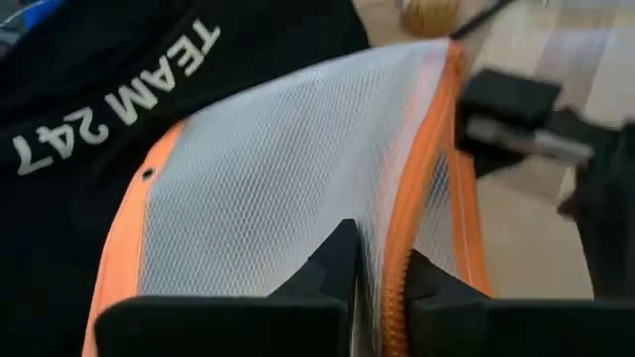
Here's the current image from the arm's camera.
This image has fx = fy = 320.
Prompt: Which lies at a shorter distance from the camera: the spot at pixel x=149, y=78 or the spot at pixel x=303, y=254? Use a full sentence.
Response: Between the spot at pixel x=303, y=254 and the spot at pixel x=149, y=78, the nearer to the camera turns out to be the spot at pixel x=303, y=254.

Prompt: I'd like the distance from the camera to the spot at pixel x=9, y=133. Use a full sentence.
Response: From where the picture was taken, the spot at pixel x=9, y=133 is about 23.6 centimetres away.

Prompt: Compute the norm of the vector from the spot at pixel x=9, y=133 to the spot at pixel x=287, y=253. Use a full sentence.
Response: A straight line from the spot at pixel x=9, y=133 to the spot at pixel x=287, y=253 would be 24.0 centimetres long.

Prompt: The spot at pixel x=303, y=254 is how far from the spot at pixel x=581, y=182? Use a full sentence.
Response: The spot at pixel x=581, y=182 and the spot at pixel x=303, y=254 sit about 12.2 centimetres from each other.

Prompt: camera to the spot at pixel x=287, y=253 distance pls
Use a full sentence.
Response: As far as I can tell, the spot at pixel x=287, y=253 is 15.5 centimetres from the camera.

